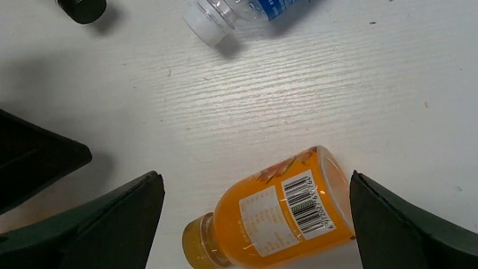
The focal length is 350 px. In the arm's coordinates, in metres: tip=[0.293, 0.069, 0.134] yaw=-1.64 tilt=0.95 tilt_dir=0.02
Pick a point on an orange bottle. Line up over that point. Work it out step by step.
Orange bottle: at (270, 213)
Where the gripper would land: (273, 175)
Gap right in the picture ~ 0.000 m
Gap up in the picture ~ -0.022 m
Picture right, in the arm's axes = (cos(yaw), sin(yaw)) = (cos(-1.64), sin(-1.64)) = (-0.069, -0.998)
Picture up, in the arm's axes = (-sin(yaw), cos(yaw)) = (0.998, -0.069)
Move = gap right * picture right + gap up * picture up = 0.000 * (-0.069, -0.998) + (-0.022) * (0.998, -0.069) = (-0.022, 0.002) m
Target = tip + move = (0.293, 0.069) + (-0.022, 0.002) = (0.271, 0.071) m
Length of the move = sqrt((-0.022)**2 + 0.002**2) = 0.022 m
Already lined up (within 0.02 m)? 0.022 >= 0.02, so no
